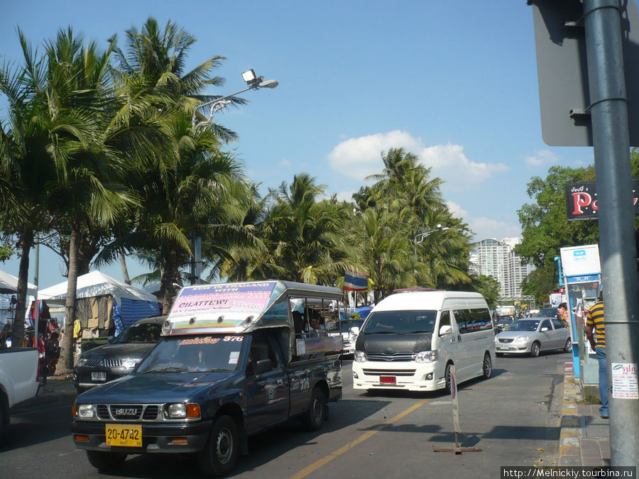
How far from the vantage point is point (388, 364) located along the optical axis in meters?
12.4

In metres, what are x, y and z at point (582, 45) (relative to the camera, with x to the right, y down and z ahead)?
(1.61, -1.19, 3.66)

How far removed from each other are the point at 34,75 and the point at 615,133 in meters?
13.0

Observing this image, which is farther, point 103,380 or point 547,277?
point 547,277

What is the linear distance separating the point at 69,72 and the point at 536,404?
12.0m

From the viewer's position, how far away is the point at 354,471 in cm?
664

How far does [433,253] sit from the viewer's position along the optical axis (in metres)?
52.9

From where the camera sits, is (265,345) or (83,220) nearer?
(265,345)

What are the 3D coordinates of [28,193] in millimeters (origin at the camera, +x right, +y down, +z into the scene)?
(-6196, -984, 12695)

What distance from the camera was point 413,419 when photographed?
9.98m

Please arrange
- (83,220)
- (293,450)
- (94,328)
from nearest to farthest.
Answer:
(293,450) < (83,220) < (94,328)

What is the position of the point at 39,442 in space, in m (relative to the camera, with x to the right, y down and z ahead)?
(-4.05, 2.93, 8.61)

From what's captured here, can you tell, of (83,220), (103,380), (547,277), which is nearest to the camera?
(103,380)

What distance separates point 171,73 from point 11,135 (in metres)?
11.3

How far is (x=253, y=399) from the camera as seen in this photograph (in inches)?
284

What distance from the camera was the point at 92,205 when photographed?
43.6 feet

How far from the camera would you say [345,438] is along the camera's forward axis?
842cm

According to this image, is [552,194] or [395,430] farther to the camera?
[552,194]

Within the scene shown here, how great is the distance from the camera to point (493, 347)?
16312 mm

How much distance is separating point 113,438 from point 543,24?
5.53m

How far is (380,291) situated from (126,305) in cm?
2099

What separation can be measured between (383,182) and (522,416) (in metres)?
46.5

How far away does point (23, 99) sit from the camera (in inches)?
505
